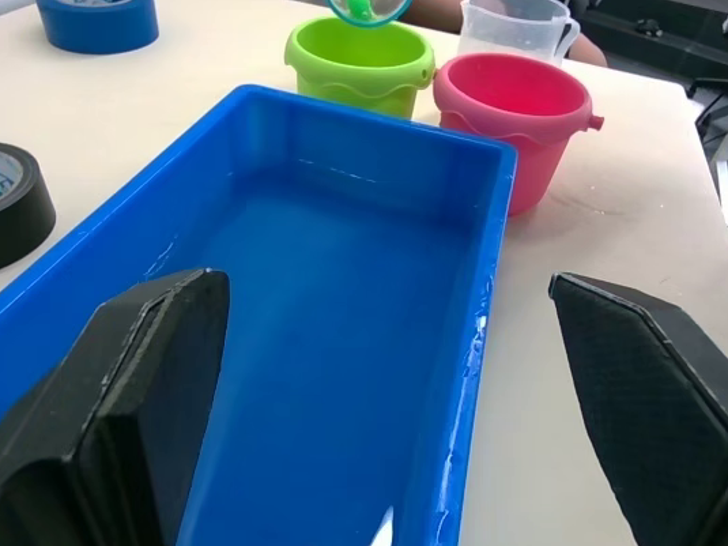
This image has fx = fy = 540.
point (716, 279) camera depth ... 37 cm
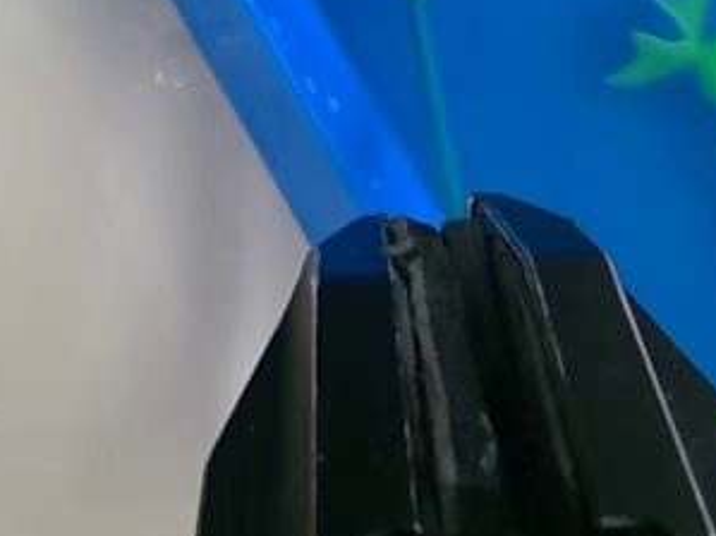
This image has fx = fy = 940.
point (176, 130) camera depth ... 20 cm
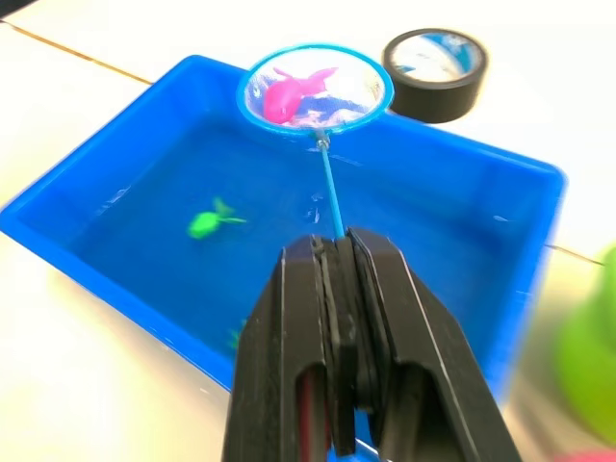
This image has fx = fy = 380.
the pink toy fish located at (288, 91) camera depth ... 20 cm
